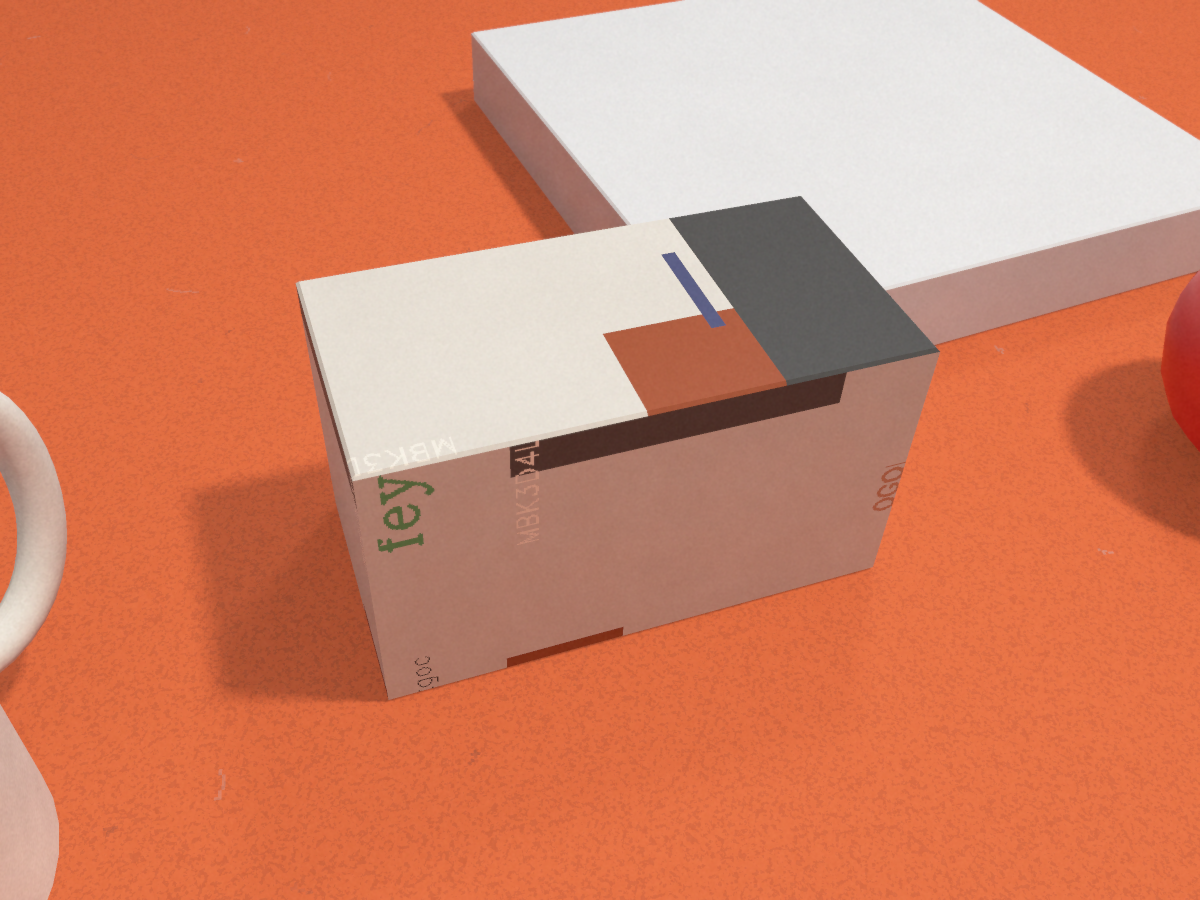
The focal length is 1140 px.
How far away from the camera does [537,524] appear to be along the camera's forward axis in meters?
0.248

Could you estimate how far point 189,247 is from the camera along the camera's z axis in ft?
1.328

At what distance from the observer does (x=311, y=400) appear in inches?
13.74

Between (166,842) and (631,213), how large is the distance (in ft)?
0.761

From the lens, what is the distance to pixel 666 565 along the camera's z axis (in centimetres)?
27.5

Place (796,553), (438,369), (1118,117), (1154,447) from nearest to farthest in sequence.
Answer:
(438,369) → (796,553) → (1154,447) → (1118,117)

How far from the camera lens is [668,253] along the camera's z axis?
27.8cm

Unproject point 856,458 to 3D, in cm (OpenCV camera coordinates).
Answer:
(6.1, 0.2, 27.2)

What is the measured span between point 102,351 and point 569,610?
189 mm

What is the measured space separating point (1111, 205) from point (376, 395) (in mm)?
278

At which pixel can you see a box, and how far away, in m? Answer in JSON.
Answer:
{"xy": [607, 431], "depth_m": 0.236}

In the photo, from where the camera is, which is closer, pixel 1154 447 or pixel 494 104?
pixel 1154 447

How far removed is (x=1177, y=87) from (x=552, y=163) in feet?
1.010

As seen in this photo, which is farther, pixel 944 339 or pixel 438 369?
pixel 944 339

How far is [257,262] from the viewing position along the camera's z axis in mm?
400

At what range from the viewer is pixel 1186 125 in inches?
19.60

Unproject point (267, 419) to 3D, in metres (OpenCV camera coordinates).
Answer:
(-0.100, -0.009, 0.342)

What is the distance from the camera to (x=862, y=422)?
0.263 meters
